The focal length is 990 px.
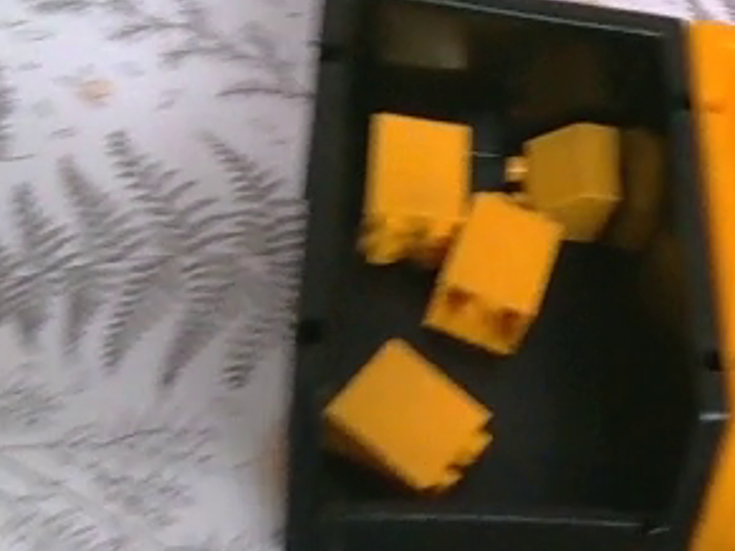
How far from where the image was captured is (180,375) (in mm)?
332

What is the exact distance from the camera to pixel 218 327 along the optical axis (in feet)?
1.12

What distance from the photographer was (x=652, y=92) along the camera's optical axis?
32.1 cm

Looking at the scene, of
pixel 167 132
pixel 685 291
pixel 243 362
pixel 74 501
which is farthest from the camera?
pixel 167 132

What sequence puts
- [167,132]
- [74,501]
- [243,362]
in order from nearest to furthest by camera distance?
1. [74,501]
2. [243,362]
3. [167,132]

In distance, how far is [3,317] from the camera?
13.18 inches

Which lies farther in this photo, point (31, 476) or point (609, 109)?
point (609, 109)

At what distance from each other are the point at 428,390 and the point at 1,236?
154 millimetres

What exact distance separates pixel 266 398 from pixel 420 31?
12.9 cm

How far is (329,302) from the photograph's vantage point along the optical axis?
0.26 metres

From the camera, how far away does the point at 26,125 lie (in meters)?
0.37

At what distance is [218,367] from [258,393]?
0.02 m

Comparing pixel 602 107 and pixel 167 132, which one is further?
pixel 167 132

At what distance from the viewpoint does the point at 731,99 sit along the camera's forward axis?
1.113 ft

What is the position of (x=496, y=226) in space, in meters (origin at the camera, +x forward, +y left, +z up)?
(0.329, -0.043, 0.016)

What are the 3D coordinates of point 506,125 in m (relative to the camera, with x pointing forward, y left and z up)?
(0.364, -0.052, 0.055)

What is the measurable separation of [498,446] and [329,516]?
0.08 metres

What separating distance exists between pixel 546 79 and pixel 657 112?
43 mm

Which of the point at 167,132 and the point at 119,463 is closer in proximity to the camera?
the point at 119,463

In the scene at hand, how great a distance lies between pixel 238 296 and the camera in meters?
0.35

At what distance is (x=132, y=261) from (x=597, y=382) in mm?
165

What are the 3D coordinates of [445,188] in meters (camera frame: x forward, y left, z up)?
(0.335, -0.027, 0.029)

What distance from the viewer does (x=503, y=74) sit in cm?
34.1
